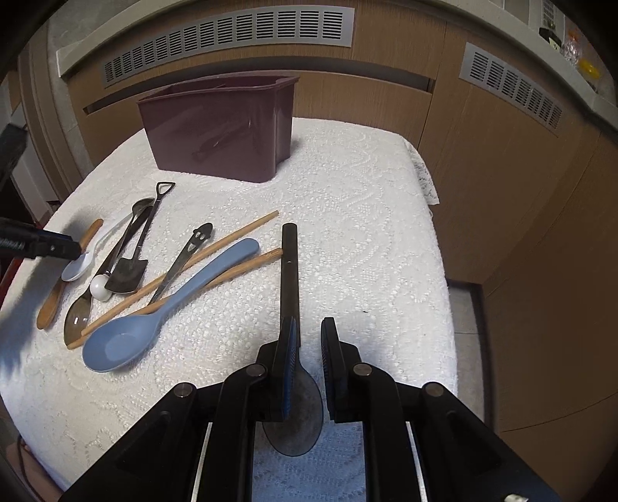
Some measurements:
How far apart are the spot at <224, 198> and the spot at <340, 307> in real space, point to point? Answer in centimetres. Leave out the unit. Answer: 15.6
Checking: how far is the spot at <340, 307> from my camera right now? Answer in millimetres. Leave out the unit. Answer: 157
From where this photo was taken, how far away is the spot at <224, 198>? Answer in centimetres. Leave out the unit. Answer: 22.3
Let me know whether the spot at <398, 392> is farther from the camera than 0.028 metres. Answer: yep
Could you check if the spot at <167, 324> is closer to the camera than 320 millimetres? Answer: yep
